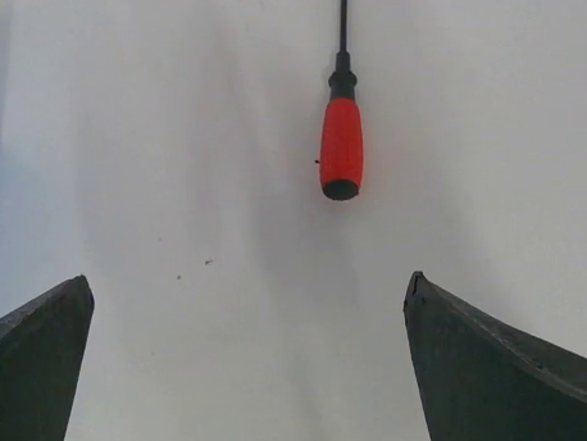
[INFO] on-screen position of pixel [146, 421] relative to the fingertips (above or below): below
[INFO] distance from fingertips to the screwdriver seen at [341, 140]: 15.6 cm
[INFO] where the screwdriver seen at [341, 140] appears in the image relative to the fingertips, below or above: above
